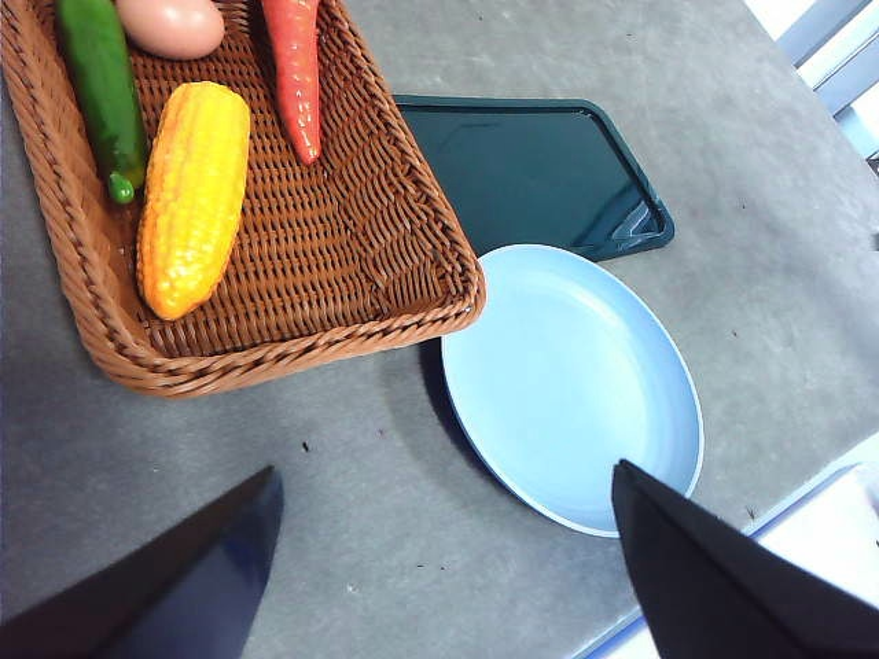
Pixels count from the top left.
which object is closer to the fingertips, the corn at 192,198 or the egg at 170,24? pick one please.
A) the corn
B) the egg
-> A
Determine which of the carrot at 293,69 and the basket at 398,234 is closer to the gripper's fingertips and name it.
A) the carrot
B) the basket
-> B
The carrot at 293,69 is the destination. Which way should the cucumber at 103,89 be pushed: left or right?
A) right
B) left
-> A
If the robot picked up the corn at 192,198 and carried it over to the cucumber at 103,89, would it move up or down in the image?
A) up
B) down
-> A
